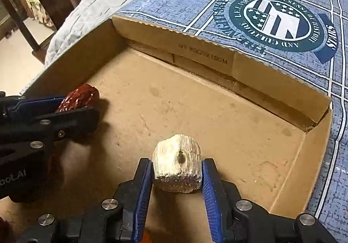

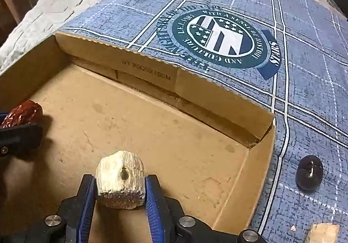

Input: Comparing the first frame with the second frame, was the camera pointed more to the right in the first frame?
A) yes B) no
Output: B)
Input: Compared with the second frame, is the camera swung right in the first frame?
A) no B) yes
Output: A)
